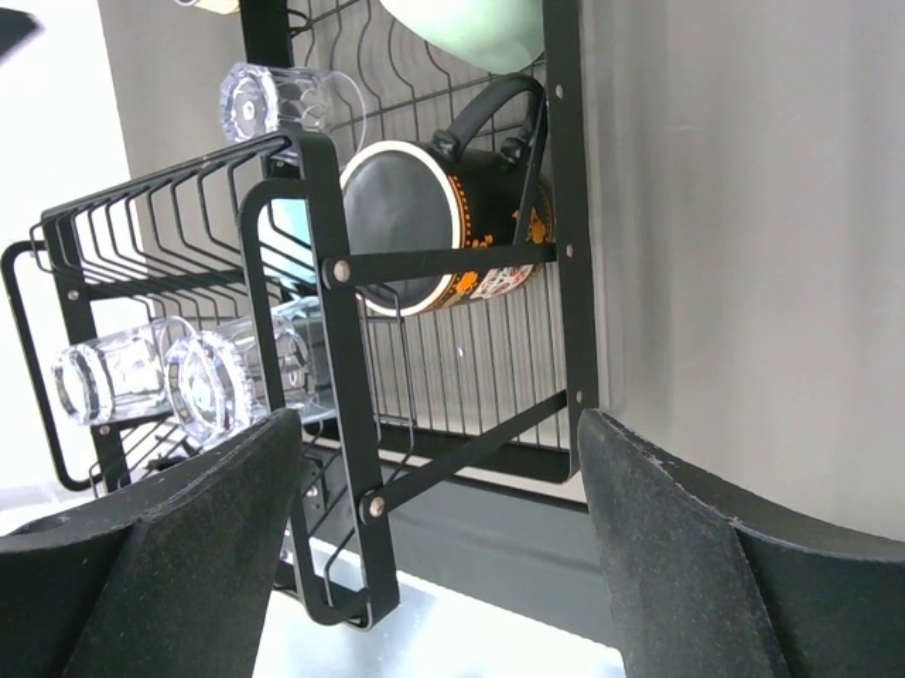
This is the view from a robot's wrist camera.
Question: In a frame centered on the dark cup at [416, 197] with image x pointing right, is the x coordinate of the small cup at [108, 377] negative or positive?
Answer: negative

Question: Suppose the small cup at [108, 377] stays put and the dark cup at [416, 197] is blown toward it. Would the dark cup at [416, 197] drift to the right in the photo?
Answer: no

